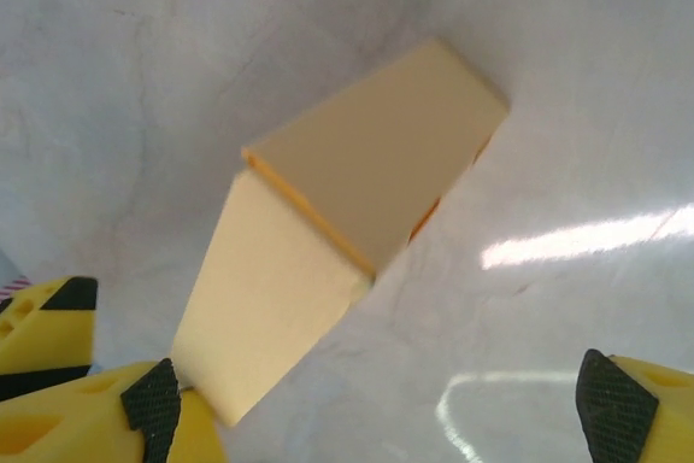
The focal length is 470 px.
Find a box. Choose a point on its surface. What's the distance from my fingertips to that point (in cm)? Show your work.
Where the fingertips would meet: at (377, 382), depth ~ 9.3 cm
Box: at (352, 203), depth ~ 11.2 cm
Forward = object depth - fingertip depth = 11.2 - 9.3 = 1.9 cm
Right of the fingertips ~ -0.6 cm
Down from the fingertips ~ -3.5 cm
Distance = sqrt(forward**2 + right**2 + down**2) = sqrt(1.9**2 + (-0.6)**2 + (-3.5)**2) = 4.0 cm
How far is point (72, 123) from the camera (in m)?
0.346
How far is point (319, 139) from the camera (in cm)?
11.7
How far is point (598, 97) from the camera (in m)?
0.158
